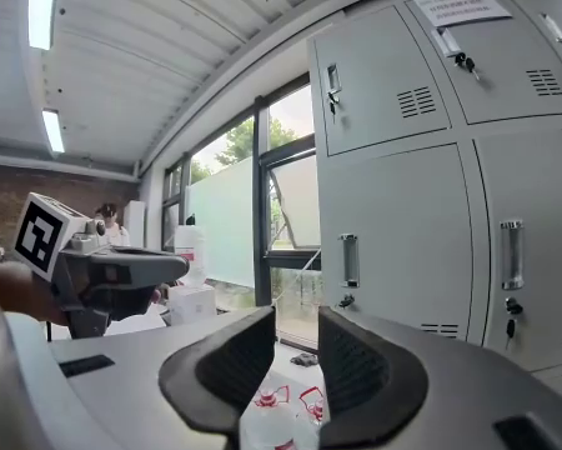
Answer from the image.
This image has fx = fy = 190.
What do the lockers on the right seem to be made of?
They seem to be made of painted metal.
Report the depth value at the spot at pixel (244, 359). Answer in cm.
7.7 centimeters
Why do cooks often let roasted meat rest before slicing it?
Resting helps the meat hold on to more of its juices when it is cut.
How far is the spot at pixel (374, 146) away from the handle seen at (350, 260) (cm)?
24.0 centimeters
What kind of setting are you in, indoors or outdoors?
Indoors, in a room with large windows
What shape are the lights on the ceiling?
They are long, narrow strips.
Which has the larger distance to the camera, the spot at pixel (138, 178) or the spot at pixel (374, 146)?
the spot at pixel (138, 178)
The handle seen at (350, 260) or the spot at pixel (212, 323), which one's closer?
the spot at pixel (212, 323)
